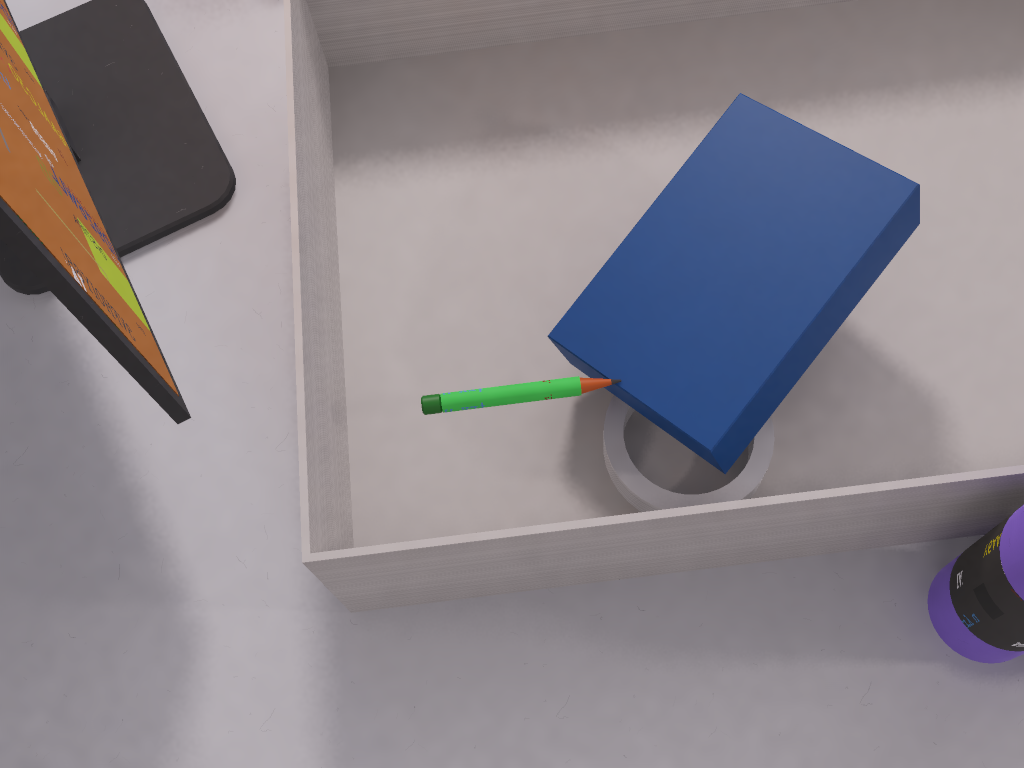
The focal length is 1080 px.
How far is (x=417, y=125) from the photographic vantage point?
75.8 cm

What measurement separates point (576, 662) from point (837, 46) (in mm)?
467

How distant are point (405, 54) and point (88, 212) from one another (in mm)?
283

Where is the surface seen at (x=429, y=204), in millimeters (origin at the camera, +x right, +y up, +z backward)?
(-56, 122, -732)

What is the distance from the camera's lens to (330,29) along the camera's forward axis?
747 millimetres

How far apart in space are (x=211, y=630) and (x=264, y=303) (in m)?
0.214

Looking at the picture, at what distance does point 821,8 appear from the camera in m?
0.778

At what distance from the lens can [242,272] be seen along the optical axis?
28.46 inches

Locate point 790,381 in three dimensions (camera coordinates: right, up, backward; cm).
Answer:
(15.4, 0.1, -59.8)

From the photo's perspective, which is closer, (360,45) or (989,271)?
(989,271)

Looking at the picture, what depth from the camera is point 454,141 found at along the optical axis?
0.751m

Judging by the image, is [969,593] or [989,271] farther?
[989,271]

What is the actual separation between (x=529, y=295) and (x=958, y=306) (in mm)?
270

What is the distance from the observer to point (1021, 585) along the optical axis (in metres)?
0.489

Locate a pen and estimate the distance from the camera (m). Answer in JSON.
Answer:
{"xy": [511, 394], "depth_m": 0.587}

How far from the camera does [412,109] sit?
0.764 metres

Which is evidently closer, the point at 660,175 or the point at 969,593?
the point at 969,593

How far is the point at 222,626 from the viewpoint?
0.629 metres
